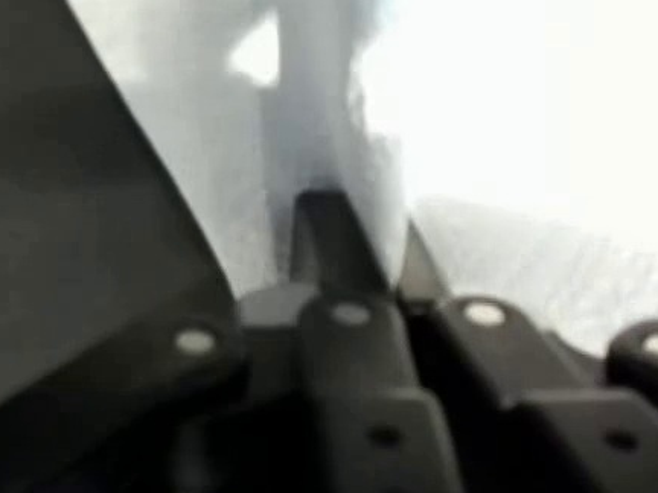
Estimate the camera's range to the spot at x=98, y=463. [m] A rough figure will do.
Roughly 0.10 metres.
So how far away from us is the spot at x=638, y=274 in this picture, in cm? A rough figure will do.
Roughly 18 centimetres.
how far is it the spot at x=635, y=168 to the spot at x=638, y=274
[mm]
Roughly 17 millimetres.
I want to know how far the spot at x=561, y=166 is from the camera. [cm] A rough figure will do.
Roughly 17 centimetres.
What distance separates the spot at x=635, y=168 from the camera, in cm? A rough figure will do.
Roughly 17 centimetres.
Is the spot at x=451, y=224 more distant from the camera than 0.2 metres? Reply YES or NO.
NO.
